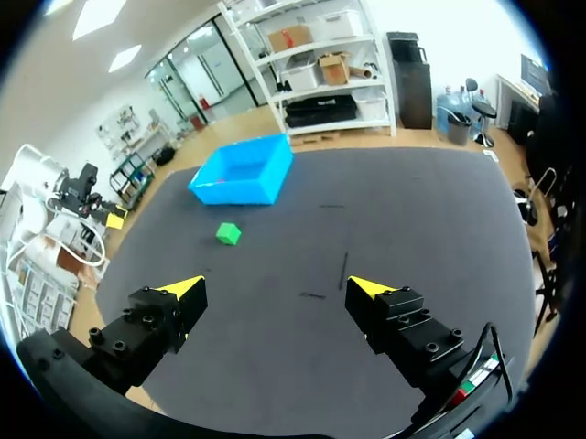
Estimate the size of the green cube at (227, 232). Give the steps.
Actual span ≈ 4.7 cm
Opposite edges: (217, 228), (239, 238)
Apparent span = √((239 − 217)² + (238 − 228)²) = 24 px
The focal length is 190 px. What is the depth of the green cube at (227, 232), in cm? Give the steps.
Depth = focal length × actual span / apparent span = 190 × 4.7 / 24 = 37.2 cm
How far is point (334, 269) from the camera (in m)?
0.266
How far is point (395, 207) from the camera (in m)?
0.289
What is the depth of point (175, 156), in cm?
328.3
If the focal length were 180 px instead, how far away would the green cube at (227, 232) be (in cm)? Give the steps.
Depth = focal length × actual span / apparent span = 180 × 4.7 / 24 = 35.2 cm
